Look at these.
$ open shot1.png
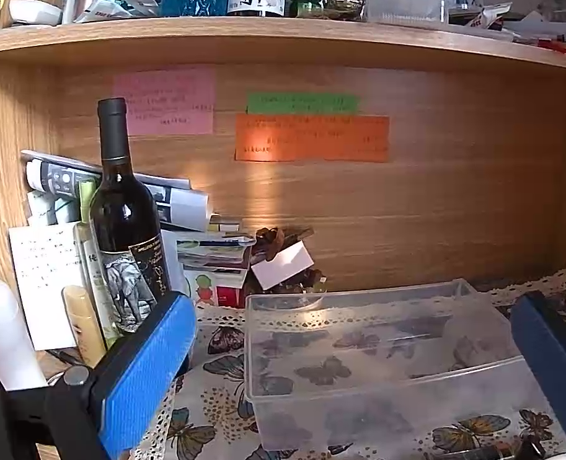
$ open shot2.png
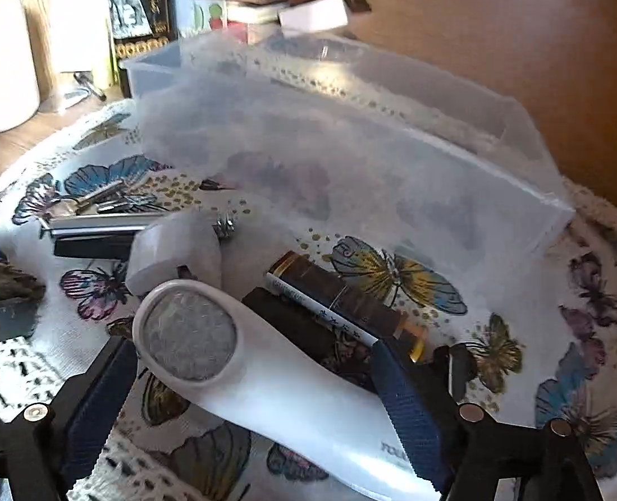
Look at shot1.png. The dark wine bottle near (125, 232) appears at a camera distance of 32.5cm.
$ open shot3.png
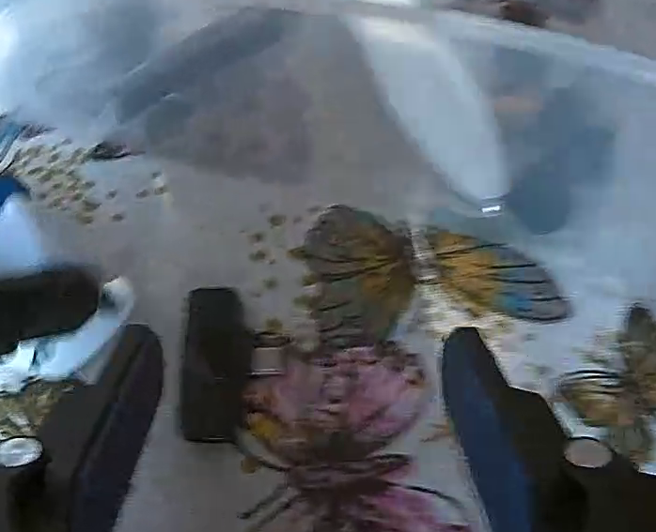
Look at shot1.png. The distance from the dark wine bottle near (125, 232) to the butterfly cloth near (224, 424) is 19.3cm.
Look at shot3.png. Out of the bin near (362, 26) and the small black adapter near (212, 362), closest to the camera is the bin.
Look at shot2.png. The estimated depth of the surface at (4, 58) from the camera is 21.1cm.
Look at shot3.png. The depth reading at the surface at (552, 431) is 8.6cm.
